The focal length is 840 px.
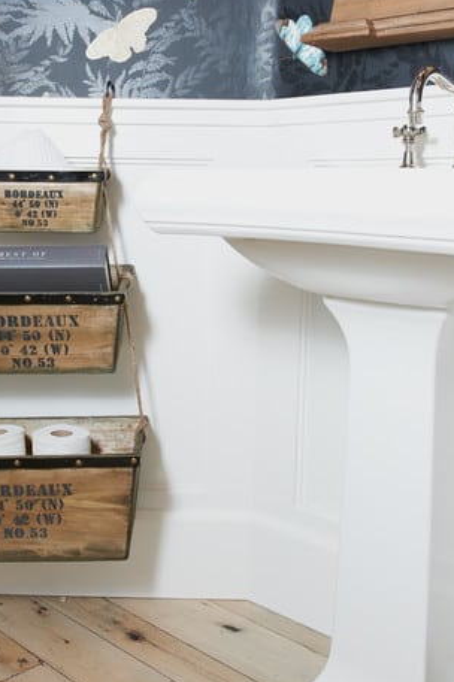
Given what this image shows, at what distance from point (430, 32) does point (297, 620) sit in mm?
1182

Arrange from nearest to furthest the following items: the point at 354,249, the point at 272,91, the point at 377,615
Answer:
the point at 354,249 < the point at 377,615 < the point at 272,91

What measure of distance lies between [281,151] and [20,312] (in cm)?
62

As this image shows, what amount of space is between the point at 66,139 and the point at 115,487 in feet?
2.31

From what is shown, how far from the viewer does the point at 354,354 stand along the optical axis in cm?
132

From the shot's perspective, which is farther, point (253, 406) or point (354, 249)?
point (253, 406)

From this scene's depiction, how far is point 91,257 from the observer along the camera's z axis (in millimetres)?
1532

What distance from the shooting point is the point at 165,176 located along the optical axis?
120 cm

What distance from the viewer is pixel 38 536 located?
1.56m

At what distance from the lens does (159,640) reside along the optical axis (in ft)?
5.55

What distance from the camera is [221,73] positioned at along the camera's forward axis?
1703mm

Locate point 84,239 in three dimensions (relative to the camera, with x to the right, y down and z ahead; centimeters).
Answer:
(-30, -21, 174)

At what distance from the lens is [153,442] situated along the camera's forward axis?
182 cm

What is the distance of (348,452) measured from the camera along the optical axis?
1360 mm

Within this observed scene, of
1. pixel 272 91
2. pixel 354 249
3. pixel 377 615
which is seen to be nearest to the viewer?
pixel 354 249

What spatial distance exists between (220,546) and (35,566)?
1.30 feet

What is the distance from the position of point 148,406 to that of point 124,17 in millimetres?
820

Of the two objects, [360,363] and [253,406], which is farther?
[253,406]

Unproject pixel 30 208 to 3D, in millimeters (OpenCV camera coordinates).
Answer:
(-372, -251, 1552)

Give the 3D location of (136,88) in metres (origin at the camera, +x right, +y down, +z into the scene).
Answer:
(-0.19, -0.52, 1.69)

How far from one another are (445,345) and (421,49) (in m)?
0.59

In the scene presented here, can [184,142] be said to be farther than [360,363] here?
Yes

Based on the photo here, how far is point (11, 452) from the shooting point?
5.26 ft
